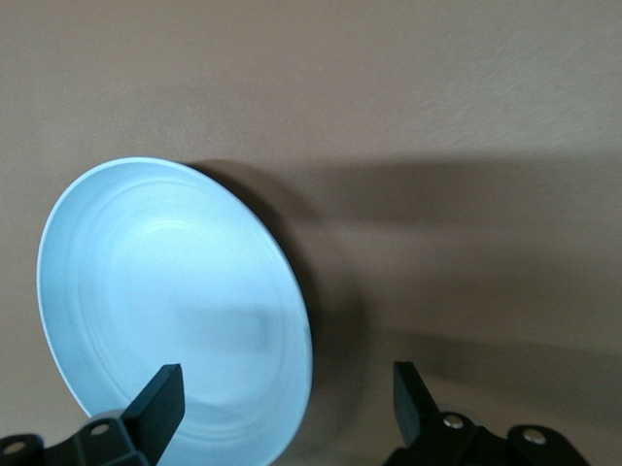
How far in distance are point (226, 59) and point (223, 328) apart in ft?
0.509

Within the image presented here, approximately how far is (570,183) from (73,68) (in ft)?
0.960

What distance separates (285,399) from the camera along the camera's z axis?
212mm

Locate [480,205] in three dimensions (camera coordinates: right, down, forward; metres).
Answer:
(0.073, -0.013, 0.163)

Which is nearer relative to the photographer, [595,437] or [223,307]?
[595,437]

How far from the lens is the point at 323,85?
0.181 m

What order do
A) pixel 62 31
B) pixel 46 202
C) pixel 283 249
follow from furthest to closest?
1. pixel 46 202
2. pixel 62 31
3. pixel 283 249

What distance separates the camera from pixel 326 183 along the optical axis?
7.47 inches

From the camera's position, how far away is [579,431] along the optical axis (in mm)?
164

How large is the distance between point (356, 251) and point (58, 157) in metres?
0.229

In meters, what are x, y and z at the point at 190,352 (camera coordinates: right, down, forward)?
(-0.080, 0.078, 0.246)

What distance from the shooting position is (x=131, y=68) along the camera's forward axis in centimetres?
22.7

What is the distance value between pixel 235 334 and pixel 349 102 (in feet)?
0.488

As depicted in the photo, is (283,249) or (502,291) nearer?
(502,291)

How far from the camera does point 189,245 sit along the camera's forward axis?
0.228 m

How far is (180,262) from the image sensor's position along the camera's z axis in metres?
0.234

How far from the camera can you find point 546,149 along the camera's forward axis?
0.487ft

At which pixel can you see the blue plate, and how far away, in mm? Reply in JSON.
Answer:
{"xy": [166, 292], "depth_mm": 244}
